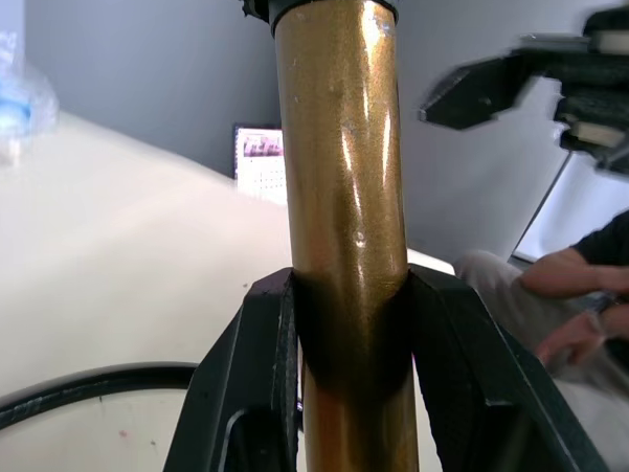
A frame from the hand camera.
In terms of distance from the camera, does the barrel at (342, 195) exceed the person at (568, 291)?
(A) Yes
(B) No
(B) No

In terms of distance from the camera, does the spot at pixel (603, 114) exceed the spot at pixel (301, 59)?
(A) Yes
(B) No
(A) Yes

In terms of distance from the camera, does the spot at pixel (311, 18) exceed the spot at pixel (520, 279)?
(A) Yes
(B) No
(B) No

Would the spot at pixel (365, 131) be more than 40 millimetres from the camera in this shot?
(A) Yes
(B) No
(A) Yes

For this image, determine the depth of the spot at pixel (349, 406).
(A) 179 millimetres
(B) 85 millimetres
(B) 85 millimetres

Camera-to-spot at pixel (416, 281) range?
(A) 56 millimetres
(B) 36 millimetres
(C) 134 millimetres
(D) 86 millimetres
(D) 86 millimetres

